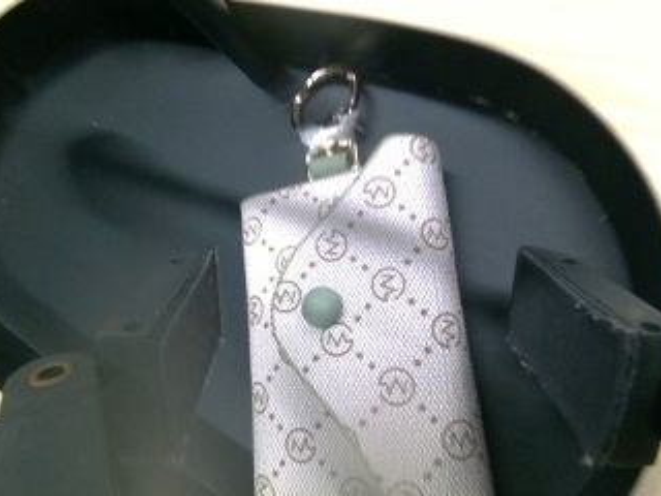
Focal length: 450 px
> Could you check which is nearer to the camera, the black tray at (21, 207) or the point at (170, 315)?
the point at (170, 315)
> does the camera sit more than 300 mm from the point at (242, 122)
no
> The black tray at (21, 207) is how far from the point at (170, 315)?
183 mm
